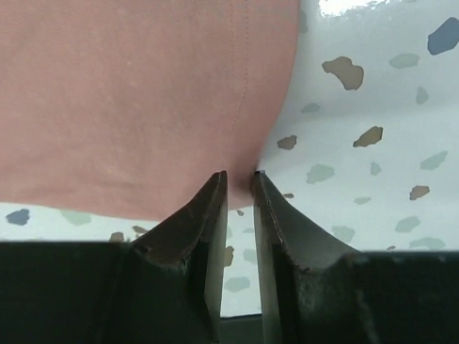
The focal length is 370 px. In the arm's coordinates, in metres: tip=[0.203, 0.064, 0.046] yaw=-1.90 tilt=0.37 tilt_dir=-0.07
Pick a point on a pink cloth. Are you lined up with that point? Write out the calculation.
Pink cloth: pixel (115, 39)
Where the gripper would land: (247, 137)
Offset right in the image ≈ -0.057 m
Offset up in the image ≈ 0.046 m
Image right, in the arm's axes = (cos(yaw), sin(yaw)) = (cos(-1.90), sin(-1.90)) = (-0.323, -0.946)
Image up, in the arm's axes = (-sin(yaw), cos(yaw)) = (0.946, -0.323)
Move = offset right · image right + offset up · image up = -0.057 · (-0.323, -0.946) + 0.046 · (0.946, -0.323) = (0.062, 0.039) m
Goal = tip + move = (0.203, 0.064) + (0.062, 0.039) = (0.265, 0.103) m
Length of the move = √(0.062² + 0.039²) = 0.073 m
Lined up (within 0.02 m)? 0.073 ≥ 0.02, so no
